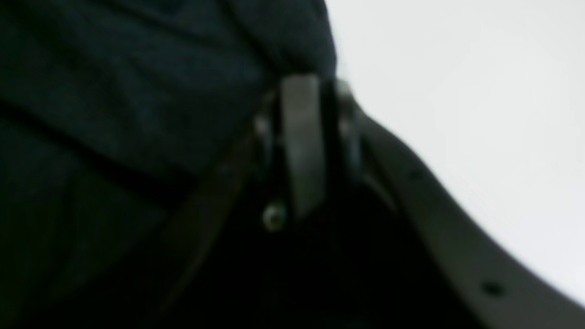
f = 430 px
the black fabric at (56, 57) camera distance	13.6 centimeters
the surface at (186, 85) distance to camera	13.1 centimeters
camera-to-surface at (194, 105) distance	13.0 centimeters
